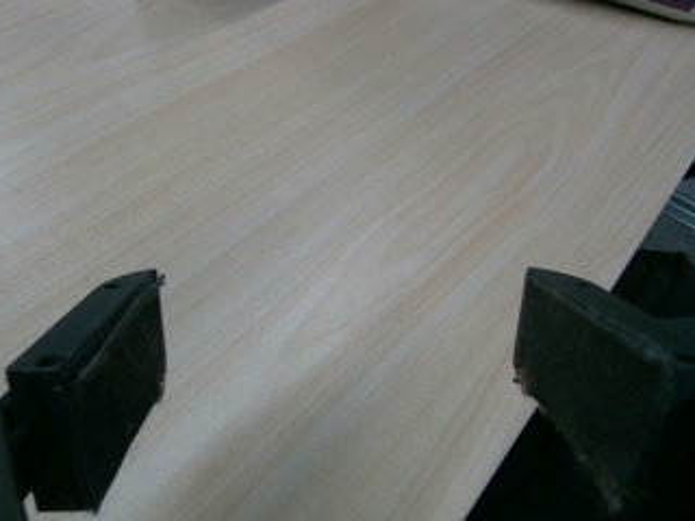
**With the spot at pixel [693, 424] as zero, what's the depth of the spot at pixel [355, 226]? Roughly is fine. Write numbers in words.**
One hundred sixteen millimetres

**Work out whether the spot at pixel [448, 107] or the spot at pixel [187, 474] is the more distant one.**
The spot at pixel [448, 107]

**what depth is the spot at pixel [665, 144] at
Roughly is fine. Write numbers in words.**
Two hundred forty-four millimetres

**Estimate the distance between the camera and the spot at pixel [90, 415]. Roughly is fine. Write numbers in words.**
Sixty-four millimetres

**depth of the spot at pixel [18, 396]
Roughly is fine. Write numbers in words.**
Fifty-nine millimetres

